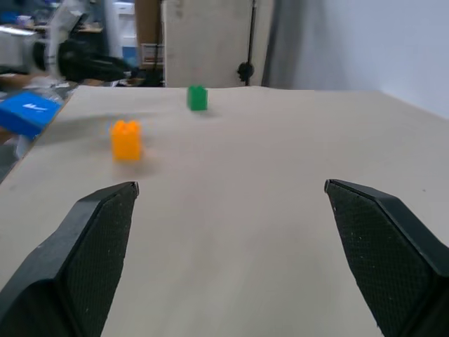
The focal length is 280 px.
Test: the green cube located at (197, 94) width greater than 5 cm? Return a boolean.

false

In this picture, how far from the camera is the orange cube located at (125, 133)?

32.6 cm

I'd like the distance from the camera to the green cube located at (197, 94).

52.1 cm

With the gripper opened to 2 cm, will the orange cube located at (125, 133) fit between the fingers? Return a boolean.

false

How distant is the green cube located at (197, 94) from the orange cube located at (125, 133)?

22.9 cm

